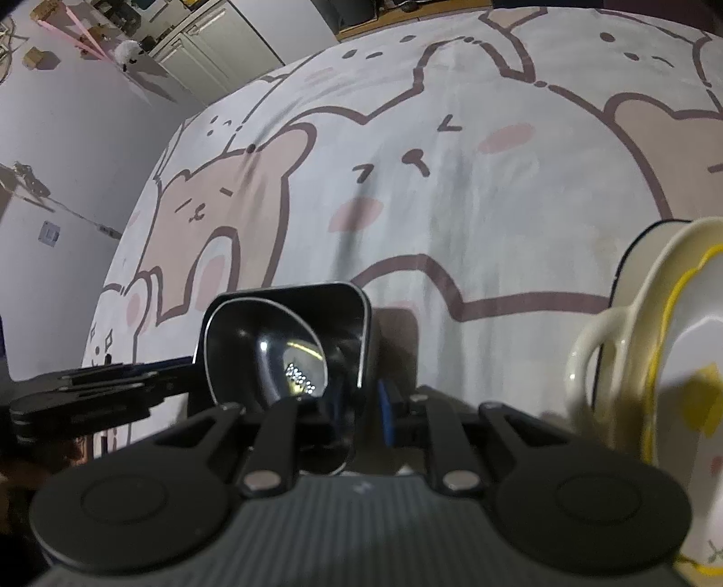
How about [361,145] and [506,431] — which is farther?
[361,145]

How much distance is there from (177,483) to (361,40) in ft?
1.77

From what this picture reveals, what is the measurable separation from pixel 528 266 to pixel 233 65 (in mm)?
2519

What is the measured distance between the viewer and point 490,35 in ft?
0.91

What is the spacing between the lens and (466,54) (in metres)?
0.28

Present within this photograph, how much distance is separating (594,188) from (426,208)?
12.8cm

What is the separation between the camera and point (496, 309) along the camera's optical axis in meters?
0.19

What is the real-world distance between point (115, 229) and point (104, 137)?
0.31 metres

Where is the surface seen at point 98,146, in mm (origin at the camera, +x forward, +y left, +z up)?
(688, 808, 494)

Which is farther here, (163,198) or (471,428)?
(163,198)

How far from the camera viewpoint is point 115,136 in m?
0.73

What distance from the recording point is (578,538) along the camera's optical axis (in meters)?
0.04

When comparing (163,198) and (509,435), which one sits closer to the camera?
(509,435)

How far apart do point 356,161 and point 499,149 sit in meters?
0.13

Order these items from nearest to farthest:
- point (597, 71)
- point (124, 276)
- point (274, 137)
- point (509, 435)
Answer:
point (509, 435) → point (597, 71) → point (274, 137) → point (124, 276)

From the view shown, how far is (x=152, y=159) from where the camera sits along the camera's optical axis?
2.858ft

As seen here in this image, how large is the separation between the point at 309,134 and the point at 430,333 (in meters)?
0.26

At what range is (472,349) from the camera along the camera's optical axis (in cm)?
19.2

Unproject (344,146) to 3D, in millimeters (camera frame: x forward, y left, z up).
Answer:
(300, 20, 159)

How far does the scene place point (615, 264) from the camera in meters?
0.17

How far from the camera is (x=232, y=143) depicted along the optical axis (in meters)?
0.41

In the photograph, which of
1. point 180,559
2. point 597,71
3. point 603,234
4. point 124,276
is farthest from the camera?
point 124,276

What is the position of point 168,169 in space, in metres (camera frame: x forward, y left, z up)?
(0.510, 0.365, 0.261)
